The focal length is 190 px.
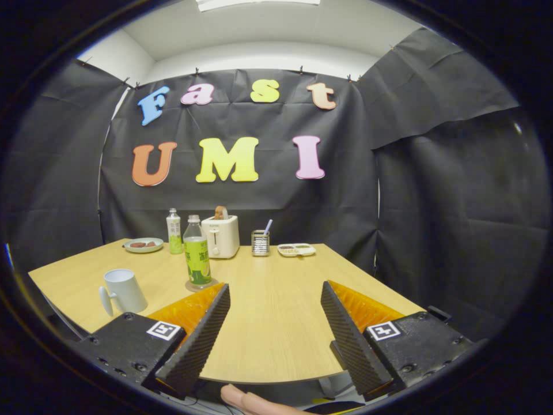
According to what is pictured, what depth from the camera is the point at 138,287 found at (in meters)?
0.261

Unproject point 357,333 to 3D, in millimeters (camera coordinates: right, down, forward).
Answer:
(40, 72, 64)

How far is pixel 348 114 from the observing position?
1.001 metres

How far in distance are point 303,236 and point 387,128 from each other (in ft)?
2.783

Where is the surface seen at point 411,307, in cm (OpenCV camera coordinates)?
(27.3, 23.1, 24.2)

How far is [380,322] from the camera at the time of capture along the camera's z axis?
0.234 feet

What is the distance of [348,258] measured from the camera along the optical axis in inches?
38.95

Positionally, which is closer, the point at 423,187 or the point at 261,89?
the point at 423,187

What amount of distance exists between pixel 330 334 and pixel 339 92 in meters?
1.470

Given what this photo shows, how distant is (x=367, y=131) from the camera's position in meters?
0.972

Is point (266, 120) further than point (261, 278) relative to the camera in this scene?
Yes

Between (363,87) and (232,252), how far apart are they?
1.419 meters

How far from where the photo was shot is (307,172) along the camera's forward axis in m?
0.998

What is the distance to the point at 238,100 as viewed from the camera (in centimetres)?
99.2

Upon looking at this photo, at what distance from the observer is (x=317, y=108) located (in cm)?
101.8

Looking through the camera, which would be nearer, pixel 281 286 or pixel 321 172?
pixel 281 286

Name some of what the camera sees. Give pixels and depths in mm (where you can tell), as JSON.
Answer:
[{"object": "cup", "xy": [123, 291]}, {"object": "bottle", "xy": [197, 259], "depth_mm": 413}]

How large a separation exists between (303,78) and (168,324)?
1.534 m
